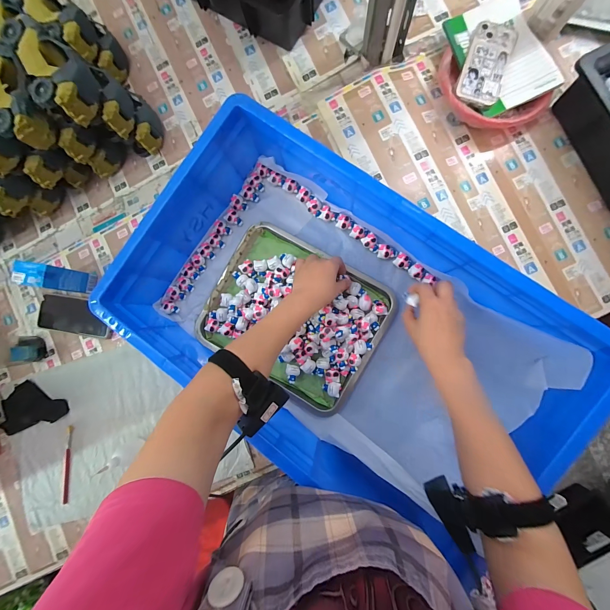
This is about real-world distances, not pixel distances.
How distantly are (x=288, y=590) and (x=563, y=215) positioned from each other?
0.684 meters

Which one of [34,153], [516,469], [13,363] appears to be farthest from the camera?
[13,363]

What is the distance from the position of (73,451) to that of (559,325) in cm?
87.5

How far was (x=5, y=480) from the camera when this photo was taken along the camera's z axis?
0.565m

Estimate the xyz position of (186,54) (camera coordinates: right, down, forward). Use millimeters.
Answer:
(-249, -526, 578)

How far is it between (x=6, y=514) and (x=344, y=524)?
29.72 inches

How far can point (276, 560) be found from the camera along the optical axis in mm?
214

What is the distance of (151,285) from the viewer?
19.98 inches

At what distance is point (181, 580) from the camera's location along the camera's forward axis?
0.576 ft

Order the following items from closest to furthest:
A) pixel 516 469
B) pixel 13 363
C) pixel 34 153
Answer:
pixel 516 469, pixel 34 153, pixel 13 363

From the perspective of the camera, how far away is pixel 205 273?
1.780 ft

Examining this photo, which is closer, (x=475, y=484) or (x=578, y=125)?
(x=475, y=484)

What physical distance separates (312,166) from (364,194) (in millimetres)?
97

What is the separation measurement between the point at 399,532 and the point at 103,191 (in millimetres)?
753

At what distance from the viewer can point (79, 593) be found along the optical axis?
0.148m

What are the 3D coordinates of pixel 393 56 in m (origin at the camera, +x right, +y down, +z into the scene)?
(0.170, -0.477, 0.529)

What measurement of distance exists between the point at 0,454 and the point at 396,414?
0.803 metres

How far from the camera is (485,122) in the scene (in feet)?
1.627

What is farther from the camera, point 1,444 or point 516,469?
point 1,444

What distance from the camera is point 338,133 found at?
53.1cm

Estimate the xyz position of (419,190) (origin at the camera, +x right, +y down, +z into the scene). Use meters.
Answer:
(0.211, -0.211, 0.508)

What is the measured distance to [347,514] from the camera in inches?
9.82
